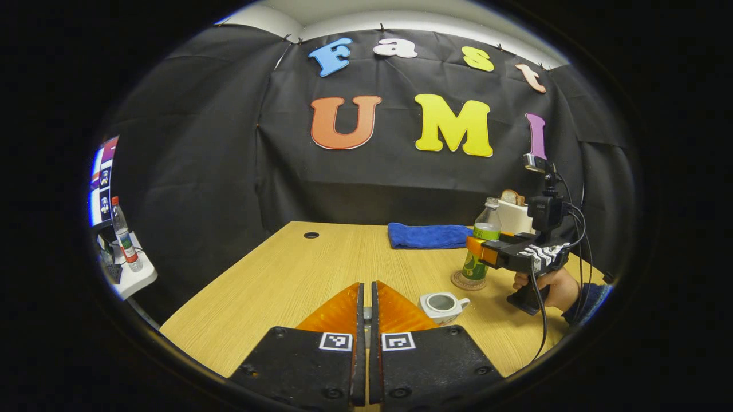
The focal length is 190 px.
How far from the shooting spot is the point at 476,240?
28.6 centimetres

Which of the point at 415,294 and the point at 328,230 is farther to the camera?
the point at 328,230

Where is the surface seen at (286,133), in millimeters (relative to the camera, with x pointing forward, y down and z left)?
(690, -384, 355)

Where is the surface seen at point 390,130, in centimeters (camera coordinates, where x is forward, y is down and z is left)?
(65.9, -35.6, -9.7)

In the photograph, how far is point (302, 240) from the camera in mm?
541

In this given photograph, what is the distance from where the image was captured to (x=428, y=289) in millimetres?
320

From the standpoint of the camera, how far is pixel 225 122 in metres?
0.501

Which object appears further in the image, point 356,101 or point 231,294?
point 356,101

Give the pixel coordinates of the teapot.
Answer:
(442, 306)

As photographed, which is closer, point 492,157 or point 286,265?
point 286,265

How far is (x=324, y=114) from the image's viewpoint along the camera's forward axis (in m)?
0.686

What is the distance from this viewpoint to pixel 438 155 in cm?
64.1

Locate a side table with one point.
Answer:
[134,277]

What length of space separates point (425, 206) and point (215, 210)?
0.835 m

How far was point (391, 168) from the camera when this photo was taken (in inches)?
26.59

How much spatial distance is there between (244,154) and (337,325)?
833 mm

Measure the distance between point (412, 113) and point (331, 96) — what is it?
1.223ft

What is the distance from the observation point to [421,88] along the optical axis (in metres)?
0.595

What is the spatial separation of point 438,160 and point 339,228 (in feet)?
1.580
